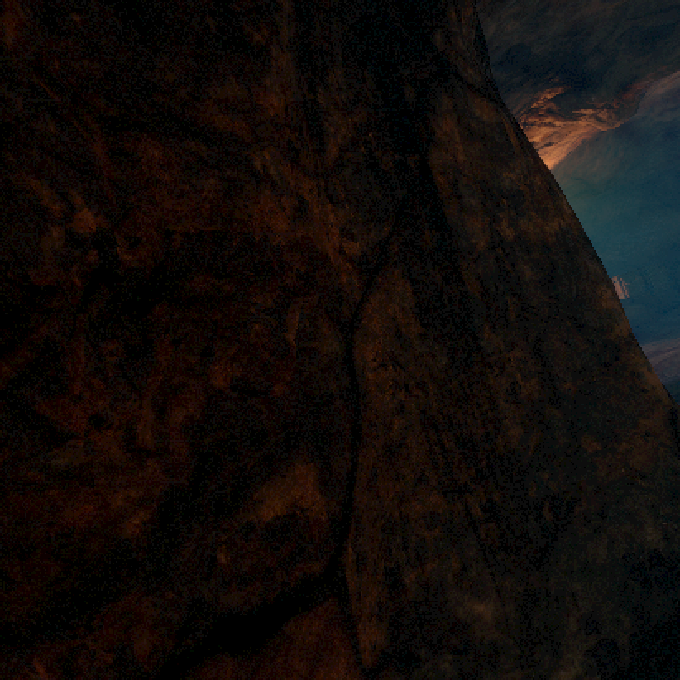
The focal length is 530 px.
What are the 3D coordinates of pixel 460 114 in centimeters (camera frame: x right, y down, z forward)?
(71, -137, 330)

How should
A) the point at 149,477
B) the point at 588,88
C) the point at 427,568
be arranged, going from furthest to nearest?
the point at 588,88 → the point at 427,568 → the point at 149,477

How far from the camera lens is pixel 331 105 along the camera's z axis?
8.22 feet

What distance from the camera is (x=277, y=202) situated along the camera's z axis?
1.76 metres

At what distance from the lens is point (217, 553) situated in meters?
1.48

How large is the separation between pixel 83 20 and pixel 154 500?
1320mm

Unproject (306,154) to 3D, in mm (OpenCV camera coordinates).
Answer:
(-140, -734, 2081)

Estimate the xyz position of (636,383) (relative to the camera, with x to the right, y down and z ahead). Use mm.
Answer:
(1919, 278, 3723)

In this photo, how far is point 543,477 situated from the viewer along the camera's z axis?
10.3ft

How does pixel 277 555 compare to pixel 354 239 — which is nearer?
pixel 277 555

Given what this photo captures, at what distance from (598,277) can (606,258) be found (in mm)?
22539

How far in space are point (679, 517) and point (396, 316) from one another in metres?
2.15

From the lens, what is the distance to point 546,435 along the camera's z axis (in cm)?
325

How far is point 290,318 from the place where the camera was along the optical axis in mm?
1738

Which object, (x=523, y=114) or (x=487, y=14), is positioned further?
(x=523, y=114)

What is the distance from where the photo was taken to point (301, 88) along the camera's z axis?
2.19 m

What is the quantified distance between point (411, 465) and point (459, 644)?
876 millimetres

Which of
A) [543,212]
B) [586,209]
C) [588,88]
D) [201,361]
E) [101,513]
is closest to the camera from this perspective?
[101,513]

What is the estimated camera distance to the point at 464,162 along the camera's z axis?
3.24 metres

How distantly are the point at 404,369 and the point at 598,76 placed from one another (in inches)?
331

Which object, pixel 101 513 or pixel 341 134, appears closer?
pixel 101 513

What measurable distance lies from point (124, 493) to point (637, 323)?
21.3m

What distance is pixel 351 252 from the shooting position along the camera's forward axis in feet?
7.76
